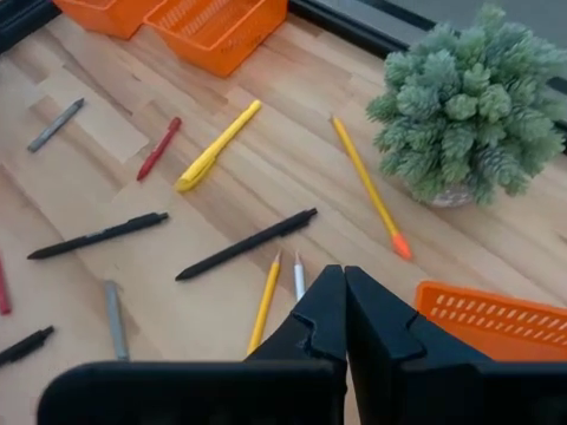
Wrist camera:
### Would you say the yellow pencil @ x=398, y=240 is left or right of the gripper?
right

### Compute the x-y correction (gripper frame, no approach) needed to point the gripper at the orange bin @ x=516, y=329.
The gripper should go 146mm right and 128mm down.

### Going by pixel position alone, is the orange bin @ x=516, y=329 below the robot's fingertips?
Yes.

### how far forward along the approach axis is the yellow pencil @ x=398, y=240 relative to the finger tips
Around 218mm to go.

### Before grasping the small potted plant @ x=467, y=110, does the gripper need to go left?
No

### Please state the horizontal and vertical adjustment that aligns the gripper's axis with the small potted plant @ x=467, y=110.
The gripper should go 92mm right and 32mm up.

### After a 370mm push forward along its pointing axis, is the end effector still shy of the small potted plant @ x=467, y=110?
No

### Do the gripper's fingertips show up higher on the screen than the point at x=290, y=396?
Yes.

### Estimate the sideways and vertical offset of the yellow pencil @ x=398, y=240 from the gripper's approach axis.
Move the gripper 68mm right and 86mm down.

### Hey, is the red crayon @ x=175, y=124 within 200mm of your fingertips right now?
No

